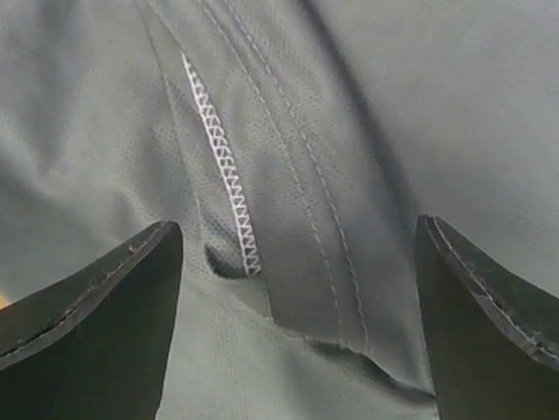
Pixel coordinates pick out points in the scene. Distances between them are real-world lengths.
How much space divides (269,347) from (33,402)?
0.134 m

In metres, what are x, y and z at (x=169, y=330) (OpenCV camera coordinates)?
(-0.023, 0.025, 0.140)

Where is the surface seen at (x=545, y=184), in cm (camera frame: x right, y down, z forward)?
(6.9, -0.7, 16.2)

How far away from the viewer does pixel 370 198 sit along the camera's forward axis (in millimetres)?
179

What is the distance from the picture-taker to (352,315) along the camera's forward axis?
0.189 metres

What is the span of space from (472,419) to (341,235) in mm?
92

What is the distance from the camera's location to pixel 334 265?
0.188 metres

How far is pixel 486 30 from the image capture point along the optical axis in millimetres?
155

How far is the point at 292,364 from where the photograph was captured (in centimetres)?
20.6

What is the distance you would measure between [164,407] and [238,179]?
91mm

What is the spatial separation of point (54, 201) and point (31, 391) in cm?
14.7

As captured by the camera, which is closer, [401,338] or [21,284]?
[401,338]

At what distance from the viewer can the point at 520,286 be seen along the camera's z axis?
99 mm

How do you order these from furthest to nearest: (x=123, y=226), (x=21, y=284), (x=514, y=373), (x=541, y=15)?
1. (x=21, y=284)
2. (x=123, y=226)
3. (x=541, y=15)
4. (x=514, y=373)

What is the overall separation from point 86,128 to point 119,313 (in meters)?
0.109

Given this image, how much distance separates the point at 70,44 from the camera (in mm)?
198

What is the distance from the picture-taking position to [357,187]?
180 mm

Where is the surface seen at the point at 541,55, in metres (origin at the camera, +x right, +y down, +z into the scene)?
(0.065, -0.038, 0.152)

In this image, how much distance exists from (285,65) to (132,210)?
67mm

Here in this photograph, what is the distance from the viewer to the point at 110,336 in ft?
0.335

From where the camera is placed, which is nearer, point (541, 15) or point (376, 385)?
point (541, 15)

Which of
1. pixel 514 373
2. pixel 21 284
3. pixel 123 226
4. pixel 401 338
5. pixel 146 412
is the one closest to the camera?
pixel 514 373

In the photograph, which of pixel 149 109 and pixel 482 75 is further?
pixel 149 109
